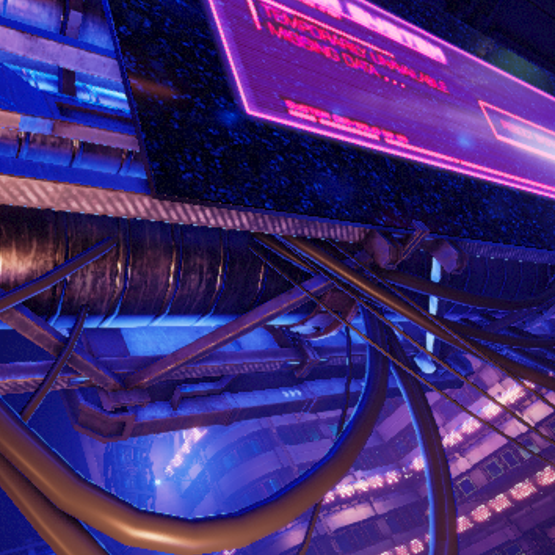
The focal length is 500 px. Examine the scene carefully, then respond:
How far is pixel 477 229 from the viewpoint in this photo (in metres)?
6.00

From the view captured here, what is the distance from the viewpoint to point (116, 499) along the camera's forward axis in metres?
2.37

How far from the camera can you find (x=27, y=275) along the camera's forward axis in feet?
11.4

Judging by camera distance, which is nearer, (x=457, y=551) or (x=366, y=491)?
(x=457, y=551)

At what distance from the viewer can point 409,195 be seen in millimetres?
5429

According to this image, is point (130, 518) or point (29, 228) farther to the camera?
point (29, 228)

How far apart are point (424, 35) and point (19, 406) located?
2486 inches

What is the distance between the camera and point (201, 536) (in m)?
2.46

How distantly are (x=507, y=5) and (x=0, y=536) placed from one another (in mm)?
49791

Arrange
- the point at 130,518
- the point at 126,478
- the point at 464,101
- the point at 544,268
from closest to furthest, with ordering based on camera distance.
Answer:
the point at 130,518 < the point at 464,101 < the point at 544,268 < the point at 126,478

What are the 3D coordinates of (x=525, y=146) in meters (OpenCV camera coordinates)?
(3.56, -1.81, 8.40)

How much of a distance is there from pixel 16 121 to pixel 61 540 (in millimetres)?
2715

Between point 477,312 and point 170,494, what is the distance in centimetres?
3381

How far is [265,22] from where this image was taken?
5.32 meters

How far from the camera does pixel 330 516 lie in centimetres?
3087

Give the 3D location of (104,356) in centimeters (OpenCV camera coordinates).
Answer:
(-168, 77, 460)

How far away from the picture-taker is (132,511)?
7.74 feet

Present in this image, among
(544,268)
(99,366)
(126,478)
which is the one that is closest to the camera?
(99,366)

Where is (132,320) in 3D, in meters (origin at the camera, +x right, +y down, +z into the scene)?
(-1.31, 0.40, 4.36)

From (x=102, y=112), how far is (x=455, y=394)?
117ft

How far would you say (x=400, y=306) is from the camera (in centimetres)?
446

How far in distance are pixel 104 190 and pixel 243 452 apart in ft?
106

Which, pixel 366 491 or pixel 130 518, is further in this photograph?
pixel 366 491
